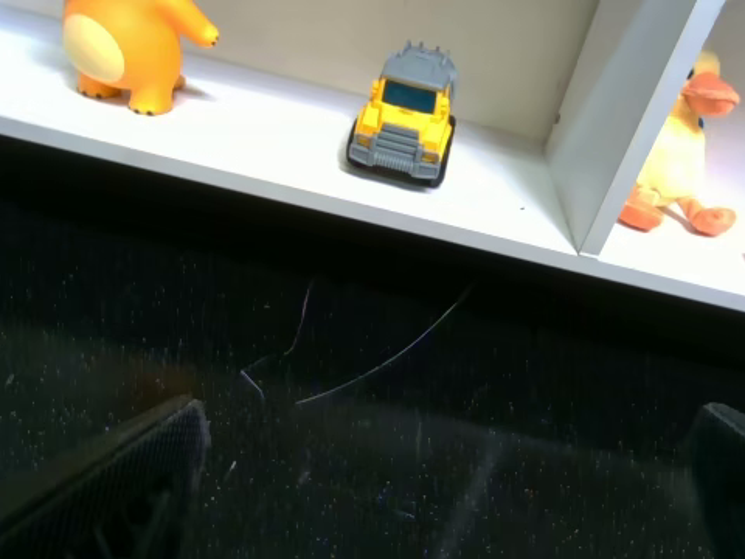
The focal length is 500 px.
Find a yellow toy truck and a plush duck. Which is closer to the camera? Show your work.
Yellow toy truck: at (405, 123), depth ≈ 29.4 cm
Plush duck: at (671, 177), depth ≈ 34.2 cm
Comparison: 29.4 < 34.2
Answer: yellow toy truck
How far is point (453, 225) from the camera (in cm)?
29.6
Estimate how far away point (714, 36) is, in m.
0.35
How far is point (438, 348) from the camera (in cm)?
34.6
